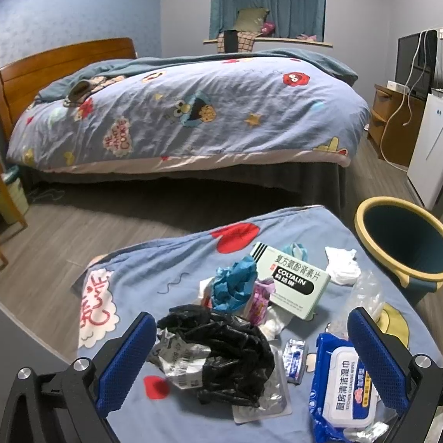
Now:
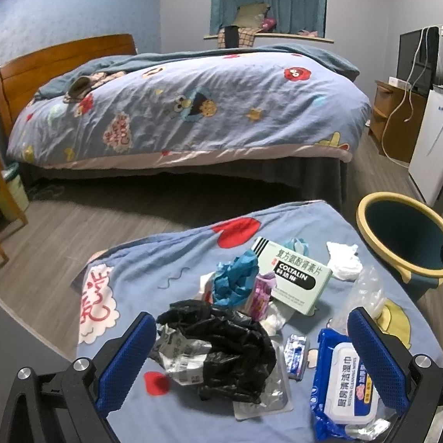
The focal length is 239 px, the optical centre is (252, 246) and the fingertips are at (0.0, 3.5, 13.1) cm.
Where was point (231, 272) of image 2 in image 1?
[230, 277]
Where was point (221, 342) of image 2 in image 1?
[220, 346]
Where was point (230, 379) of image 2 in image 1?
[230, 383]
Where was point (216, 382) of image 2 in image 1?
[215, 386]
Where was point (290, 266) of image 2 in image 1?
[288, 272]
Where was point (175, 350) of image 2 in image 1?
[175, 354]
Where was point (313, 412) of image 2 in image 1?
[312, 416]
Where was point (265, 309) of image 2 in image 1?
[264, 314]
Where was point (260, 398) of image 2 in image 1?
[259, 402]
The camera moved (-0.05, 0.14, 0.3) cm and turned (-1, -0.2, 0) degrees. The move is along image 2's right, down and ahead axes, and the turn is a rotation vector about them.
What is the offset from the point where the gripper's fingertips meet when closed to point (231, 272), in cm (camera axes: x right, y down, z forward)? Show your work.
Same point in image 1: (230, 277)
Lens distortion: small
With the camera's turn undone = (230, 277) rotated by (1, 0.2, 0) degrees = (231, 273)
Parallax in y = 273 - 272 = 1 px, too small to triangulate
Depth by eye ≈ 27.1 cm
Right of the camera = (x - centre x) · depth / focal length = (231 - 252) · 27.1 / 239 = -2.4 cm
Down from the camera = (y - centre y) · depth / focal length = (272 - 246) · 27.1 / 239 = 2.9 cm
From the fingertips = (right, down, depth) - fingertips = (-2.4, 2.9, 27.1) - (0.0, 3.5, 13.1) = (-2.4, -0.6, 14.0) cm
Between the fingers? no
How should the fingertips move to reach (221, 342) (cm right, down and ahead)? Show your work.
Same point in image 1: (220, 346)
Lens distortion: small
With the camera's turn undone = (220, 346) rotated by (1, 0.2, 0) degrees = (221, 341)
Parallax in y = 341 - 342 = -1 px, too small to triangulate
Depth by eye ≈ 22.6 cm
Right of the camera ≈ -3.1 cm
Down from the camera ≈ 9.7 cm
From the fingertips = (right, down, depth) - fingertips = (-3.1, 9.7, 22.6) - (0.0, 3.5, 13.1) = (-3.1, 6.2, 9.5) cm
Between the fingers? no
